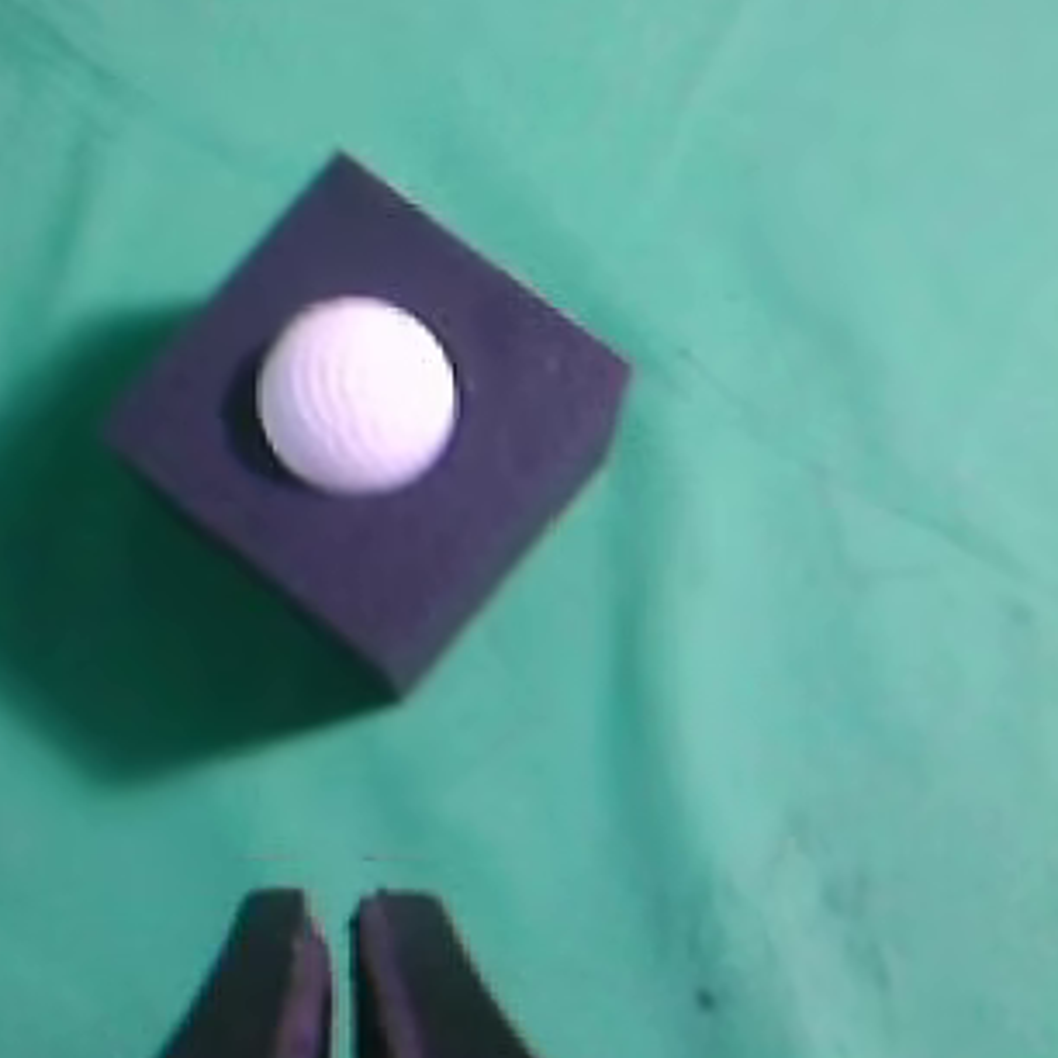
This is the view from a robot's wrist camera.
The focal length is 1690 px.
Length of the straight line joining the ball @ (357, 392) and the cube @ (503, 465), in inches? ~1.4in
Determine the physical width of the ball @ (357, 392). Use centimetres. ~4.1cm
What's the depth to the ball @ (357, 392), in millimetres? ~343mm
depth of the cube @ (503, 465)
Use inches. ~13.9in
